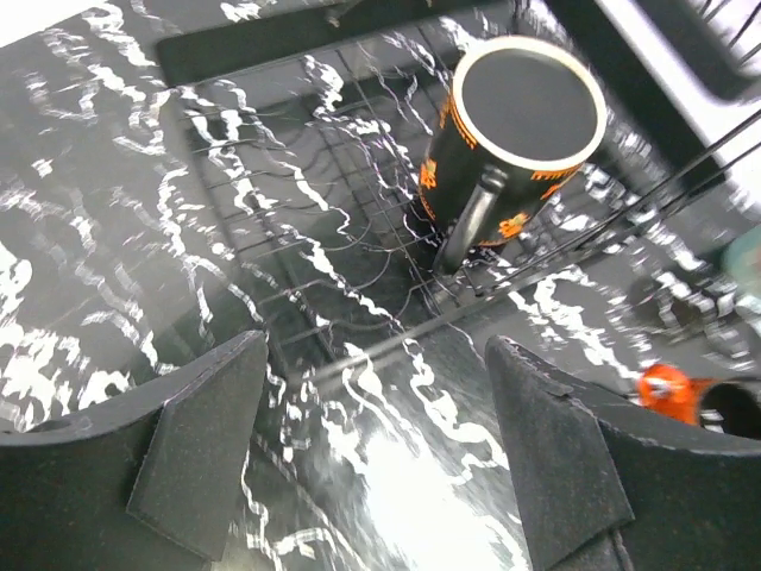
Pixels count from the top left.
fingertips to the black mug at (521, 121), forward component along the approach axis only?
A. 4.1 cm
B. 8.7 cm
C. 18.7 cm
C
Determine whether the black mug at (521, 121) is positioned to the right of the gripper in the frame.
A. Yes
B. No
A
